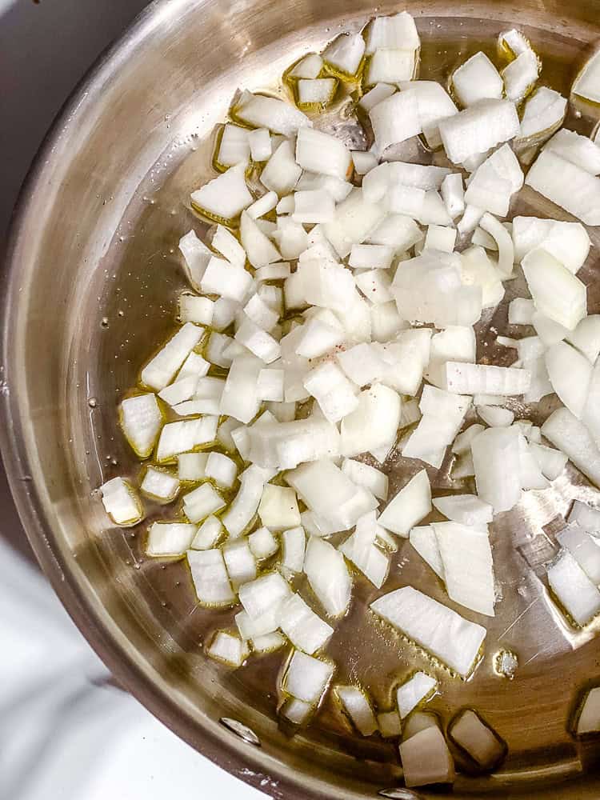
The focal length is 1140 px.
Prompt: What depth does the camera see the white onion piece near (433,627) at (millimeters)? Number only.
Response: 296

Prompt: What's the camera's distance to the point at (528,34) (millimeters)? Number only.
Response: 314

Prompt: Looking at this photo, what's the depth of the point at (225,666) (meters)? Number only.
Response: 0.301

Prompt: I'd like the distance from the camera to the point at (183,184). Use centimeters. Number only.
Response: 31.1

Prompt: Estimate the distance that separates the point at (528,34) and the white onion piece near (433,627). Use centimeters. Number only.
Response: 16.3

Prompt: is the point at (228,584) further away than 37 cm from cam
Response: nope

